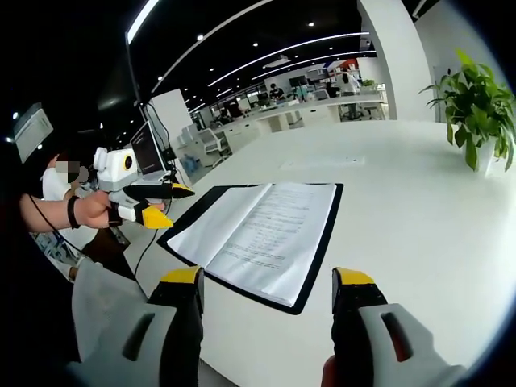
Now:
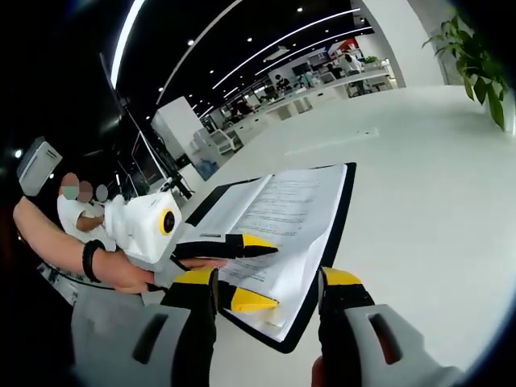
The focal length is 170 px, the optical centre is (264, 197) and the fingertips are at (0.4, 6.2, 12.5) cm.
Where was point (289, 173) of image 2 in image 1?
[288, 185]
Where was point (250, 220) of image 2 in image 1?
[256, 219]
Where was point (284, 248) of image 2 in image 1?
[287, 242]
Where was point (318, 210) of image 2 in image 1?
[314, 217]
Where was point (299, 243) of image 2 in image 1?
[299, 240]
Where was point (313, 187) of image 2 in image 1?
[309, 198]
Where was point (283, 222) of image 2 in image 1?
[286, 222]
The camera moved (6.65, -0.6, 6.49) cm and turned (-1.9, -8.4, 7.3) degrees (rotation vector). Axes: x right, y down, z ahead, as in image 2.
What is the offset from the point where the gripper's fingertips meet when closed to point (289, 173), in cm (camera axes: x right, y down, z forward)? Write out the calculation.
Match in image 1: (288, 185)
Lens distortion: small
With the camera's turn undone = (288, 185) rotated by (1.9, 8.4, -7.3) degrees = (312, 174)
Shift in x = 312 - 289 = 23 px
Pixels from centre = 312 - 264 = 48 px
Depth = (focal length * move right - pixels from centre * move ahead) / shift = (170 * 6.65 - 48 * 6.49) / 23 = (1130.5 - 311.52) / 23 = 818.98 / 23 = 35.6 cm
Right of the camera = (x - centre x) * depth / focal length = (289 - 264) * 35.6 / 170 = 5.2 cm
Down from the camera = (y - centre y) * depth / focal length = (173 - 197) * 35.6 / 170 = -5.0 cm
Offset = (right, down, depth) - fingertips = (5.2, -5.0, 35.6) - (0.4, 6.2, 12.5) = (4.8, -11.2, 23.1) cm
If I closed now, would that point be between the fingertips? no
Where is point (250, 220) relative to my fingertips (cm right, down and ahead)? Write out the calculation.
Match in image 1: (256, 219)
Lens distortion: small
With the camera's turn undone = (256, 219) rotated by (1.9, 8.4, -7.3) degrees = (283, 213)
Shift in x = 283 - 250 = 33 px
Pixels from centre = 283 - 264 = 19 px
Depth = (focal length * move right - pixels from centre * move ahead) / shift = (170 * 6.65 - 19 * 6.49) / 33 = (1130.5 - 123.31) / 33 = 1007.19 / 33 = 30.5 cm
Right of the camera = (x - centre x) * depth / focal length = (250 - 264) * 30.5 / 170 = -2.5 cm
Down from the camera = (y - centre y) * depth / focal length = (220 - 197) * 30.5 / 170 = 4.1 cm
Offset = (right, down, depth) - fingertips = (-2.5, 4.1, 30.5) - (0.4, 6.2, 12.5) = (-2.9, -2.1, 18.0) cm
If I closed now, would that point be between the fingertips? no
